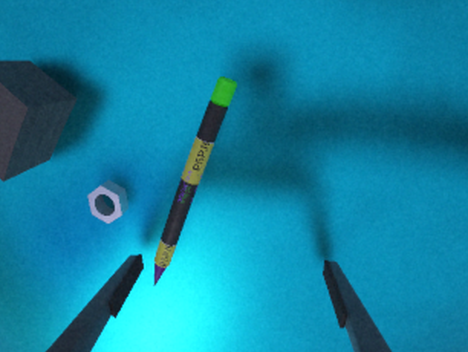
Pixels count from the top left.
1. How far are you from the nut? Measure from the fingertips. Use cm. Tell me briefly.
Around 6.4 cm, I'd say.
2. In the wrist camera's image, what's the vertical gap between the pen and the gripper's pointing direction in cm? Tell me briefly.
Looks like 4.6 cm up.
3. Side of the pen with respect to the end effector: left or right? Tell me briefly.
Left, as far as I can tell.
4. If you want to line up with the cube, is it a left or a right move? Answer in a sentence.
For the cube, it's left.
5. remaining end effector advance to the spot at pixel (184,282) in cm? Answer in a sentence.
That'd be 0.6 cm.
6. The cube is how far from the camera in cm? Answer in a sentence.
Its depth is about 9.4 cm.
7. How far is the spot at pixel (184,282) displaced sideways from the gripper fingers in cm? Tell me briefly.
Best guess: 2.5 cm left.
